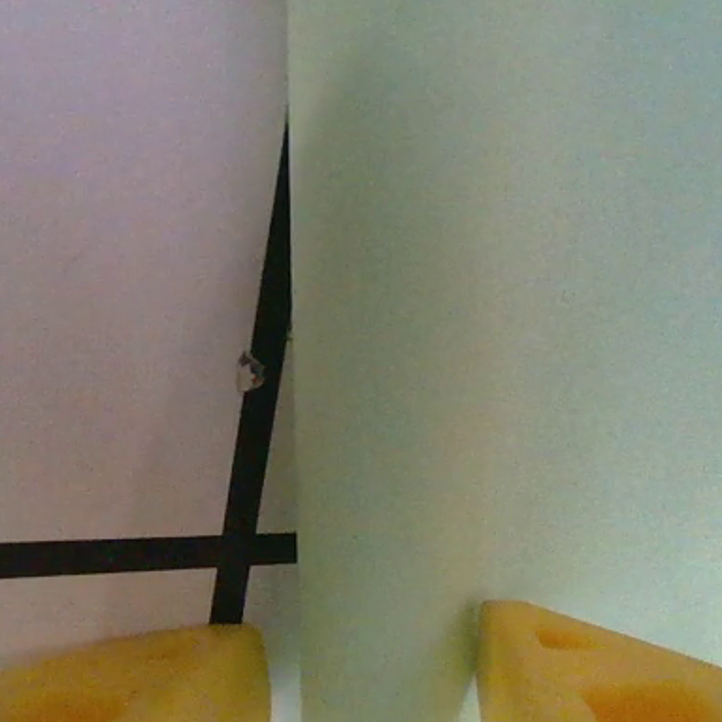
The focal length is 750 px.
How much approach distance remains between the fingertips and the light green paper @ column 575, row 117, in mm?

Close to 14 mm.

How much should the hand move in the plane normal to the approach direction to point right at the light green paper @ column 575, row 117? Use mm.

Move the gripper 24 mm right and 60 mm up.

